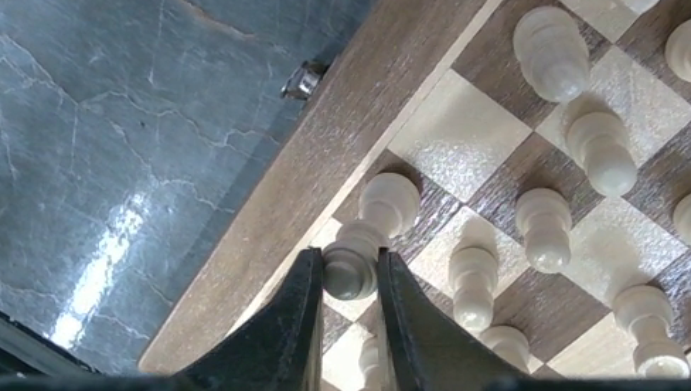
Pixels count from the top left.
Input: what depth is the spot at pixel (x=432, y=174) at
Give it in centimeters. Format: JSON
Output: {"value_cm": 18.3}
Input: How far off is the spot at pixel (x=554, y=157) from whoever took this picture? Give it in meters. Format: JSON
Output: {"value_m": 0.173}
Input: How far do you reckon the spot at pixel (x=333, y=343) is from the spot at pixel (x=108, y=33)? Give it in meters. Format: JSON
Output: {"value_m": 0.134}
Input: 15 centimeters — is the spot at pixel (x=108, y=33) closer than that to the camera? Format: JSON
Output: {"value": false}
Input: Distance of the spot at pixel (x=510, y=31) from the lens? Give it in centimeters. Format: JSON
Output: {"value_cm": 16.0}
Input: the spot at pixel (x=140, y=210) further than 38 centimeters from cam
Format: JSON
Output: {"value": false}
